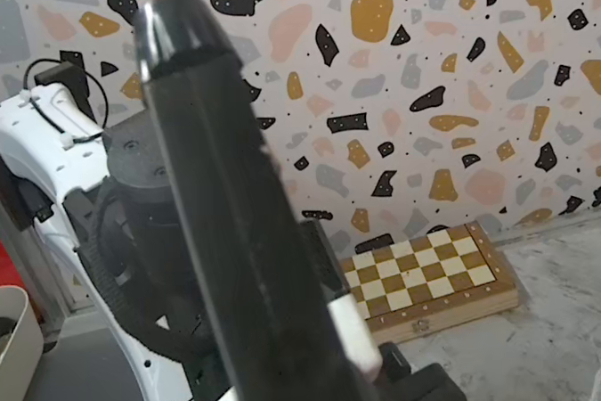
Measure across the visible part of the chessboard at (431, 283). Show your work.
Actual span ~ 11.5 cm
Endpoints: (417, 238), (445, 327)
Span in pixels = sqrt((445 - 417)**2 + (327 - 238)**2) = 93 px
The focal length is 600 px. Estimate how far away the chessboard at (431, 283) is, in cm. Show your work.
Distance = focal length * actual span / span in pixels = 600 * 11.5 / 93 = 74.2 cm
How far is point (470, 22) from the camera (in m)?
0.741
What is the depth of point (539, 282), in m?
0.728
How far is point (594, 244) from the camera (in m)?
0.765
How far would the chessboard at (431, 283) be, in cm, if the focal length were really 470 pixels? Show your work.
Distance = focal length * actual span / span in pixels = 470 * 11.5 / 93 = 58.1 cm
